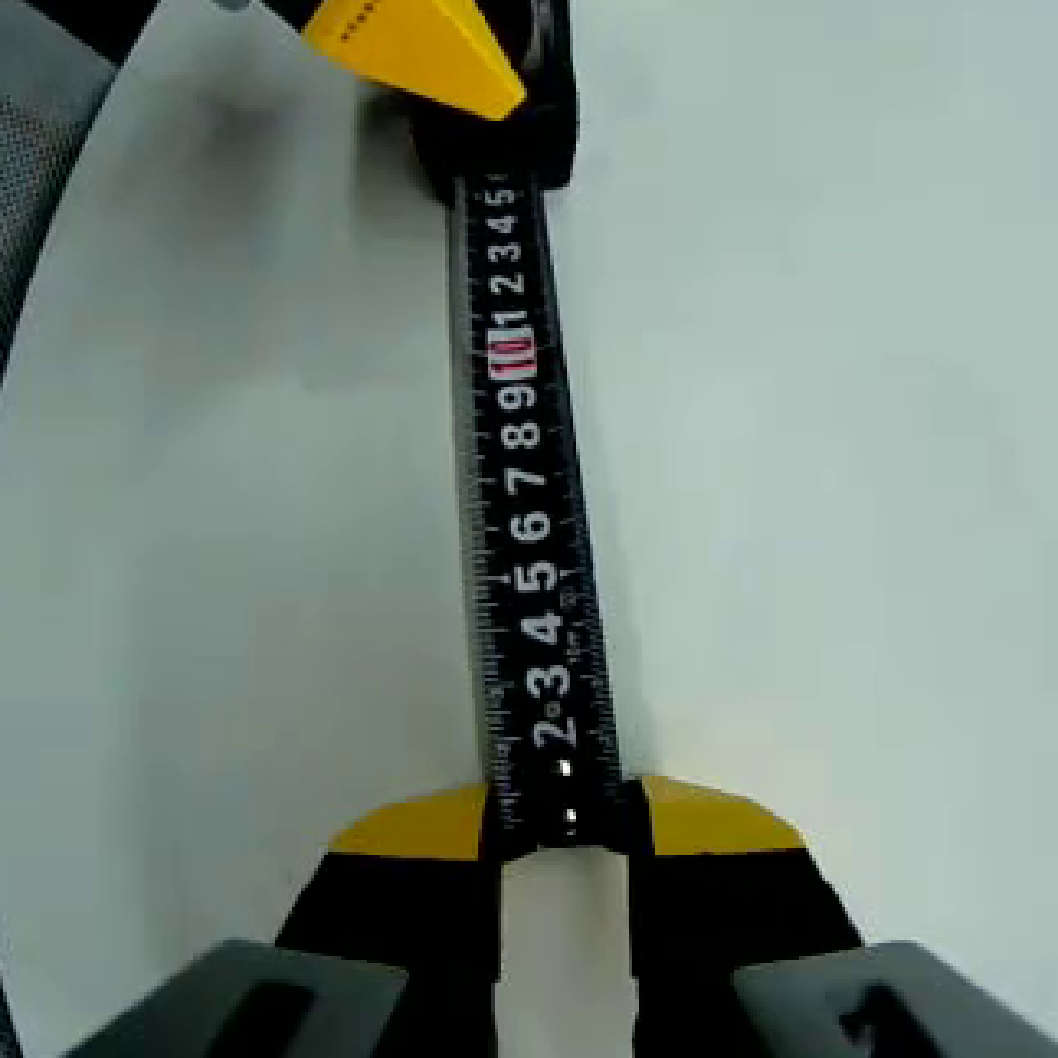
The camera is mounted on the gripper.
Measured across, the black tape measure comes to 2 cm.
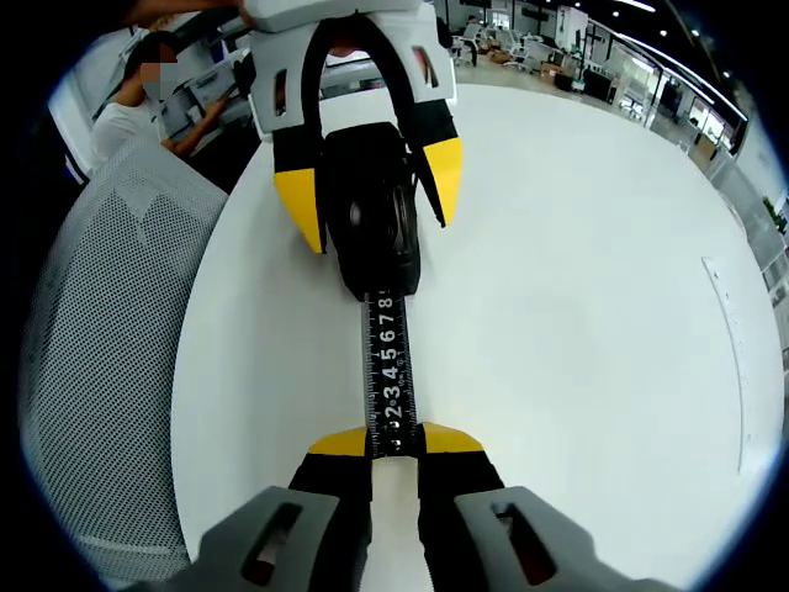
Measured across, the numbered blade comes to 2 cm.
